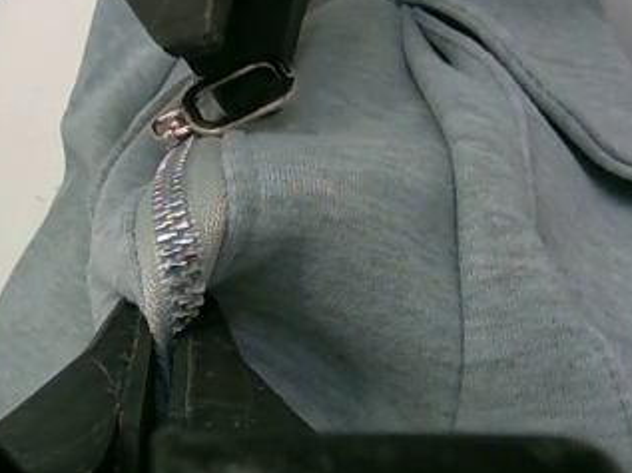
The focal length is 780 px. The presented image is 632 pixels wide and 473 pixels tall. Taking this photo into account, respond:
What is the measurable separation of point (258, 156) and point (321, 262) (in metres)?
0.022

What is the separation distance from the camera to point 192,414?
0.087 m

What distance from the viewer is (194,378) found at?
99mm

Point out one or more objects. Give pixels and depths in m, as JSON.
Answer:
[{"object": "zipper", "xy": [174, 244], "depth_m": 0.122}]

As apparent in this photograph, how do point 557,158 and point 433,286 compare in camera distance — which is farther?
point 557,158

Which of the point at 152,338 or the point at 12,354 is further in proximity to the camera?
the point at 12,354

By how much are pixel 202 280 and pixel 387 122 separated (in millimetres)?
72

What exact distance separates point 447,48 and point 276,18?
0.071 meters

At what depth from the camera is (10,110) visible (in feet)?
2.151

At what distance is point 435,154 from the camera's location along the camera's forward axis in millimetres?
174

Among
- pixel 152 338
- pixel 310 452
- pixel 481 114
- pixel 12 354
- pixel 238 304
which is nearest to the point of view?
pixel 310 452

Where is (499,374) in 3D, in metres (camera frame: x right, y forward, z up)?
(0.035, 0.158, -0.026)

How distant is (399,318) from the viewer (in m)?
0.152

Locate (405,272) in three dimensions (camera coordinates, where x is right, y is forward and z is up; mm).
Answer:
(17, 153, -7)

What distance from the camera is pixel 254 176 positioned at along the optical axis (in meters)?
0.133

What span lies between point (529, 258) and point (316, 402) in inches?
2.07

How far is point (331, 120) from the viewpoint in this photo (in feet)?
0.553

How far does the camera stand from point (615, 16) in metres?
0.394
